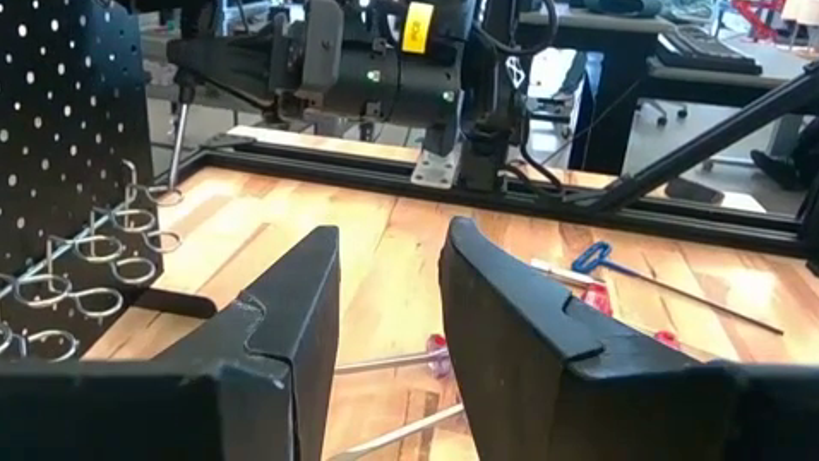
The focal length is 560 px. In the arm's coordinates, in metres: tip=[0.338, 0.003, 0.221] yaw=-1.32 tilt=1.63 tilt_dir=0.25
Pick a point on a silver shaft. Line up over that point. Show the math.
Silver shaft: pixel (425, 424)
Where the gripper would land: below the image
Gap right in the image ≈ 0.051 m
Gap up in the image ≈ 0.193 m
Image right, in the arm's axes = (cos(yaw), sin(yaw)) = (cos(-1.32), sin(-1.32)) = (0.248, -0.969)
Image up, in the arm's axes = (-sin(yaw), cos(yaw)) = (0.969, 0.248)
Move = gap right · image right + gap up · image up = 0.051 · (0.248, -0.969) + 0.193 · (0.969, 0.248) = (0.200, -0.002) m
New position = tip + move = (0.338, 0.003) + (0.200, -0.002) = (0.538, 0.001) m
Length of the move = √(0.200² + (-0.002)²) = 0.200 m
Lined up already (within 0.02 m)? 0.200 ≥ 0.02, so no
